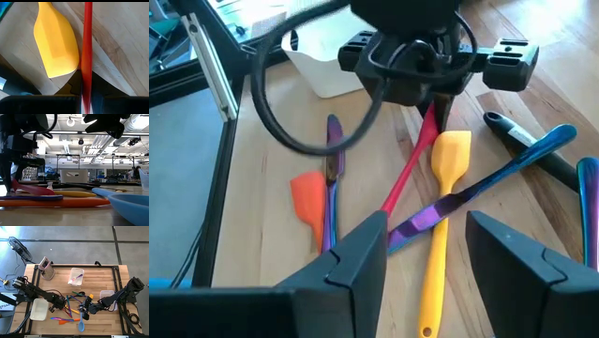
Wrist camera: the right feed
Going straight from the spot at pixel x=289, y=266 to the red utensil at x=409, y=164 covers 15.3 centimetres.
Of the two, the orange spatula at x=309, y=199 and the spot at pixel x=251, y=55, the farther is the spot at pixel x=251, y=55.
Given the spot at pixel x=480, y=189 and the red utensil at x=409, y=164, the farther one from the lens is the red utensil at x=409, y=164.
